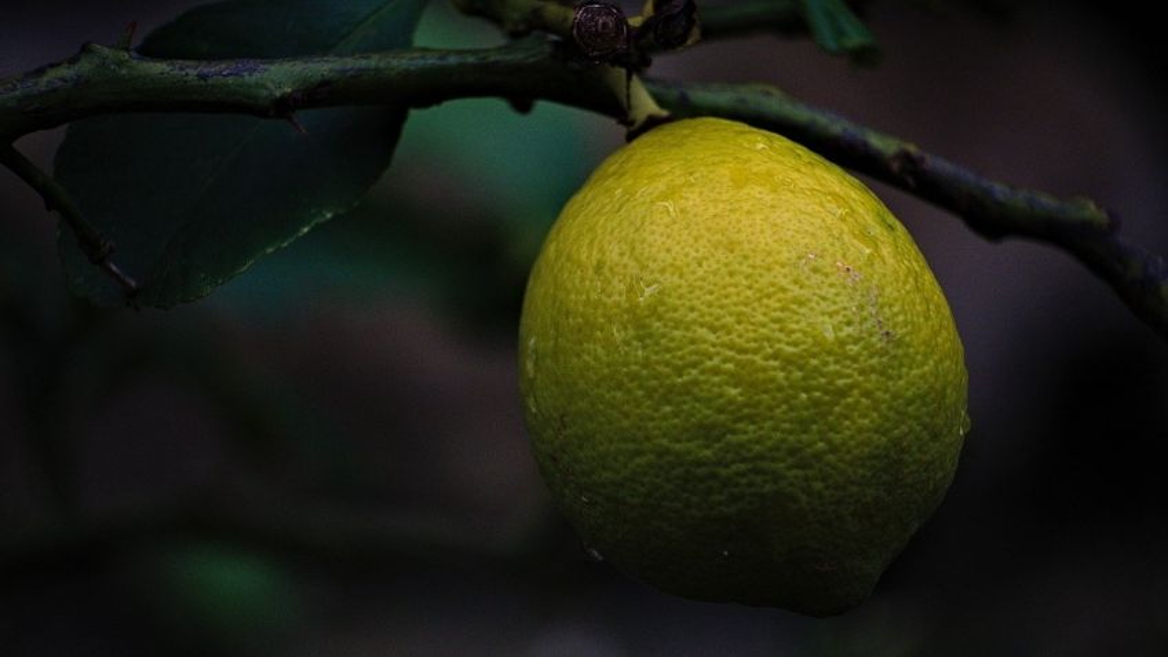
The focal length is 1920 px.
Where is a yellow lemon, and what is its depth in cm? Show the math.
Position in the image: (738, 371)
Edges: (639, 139), (842, 610)
Size in pixels = sqrt((842 - 639)^2 + (610 - 139)^2) = 513 px
Real size: about 7.8 cm
Depth = focal length * real size / size in pixels = 1920 * 7.8 / 513 = 29.2 cm
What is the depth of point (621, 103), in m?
0.33
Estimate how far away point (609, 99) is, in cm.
32.9
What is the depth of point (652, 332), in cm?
28.9
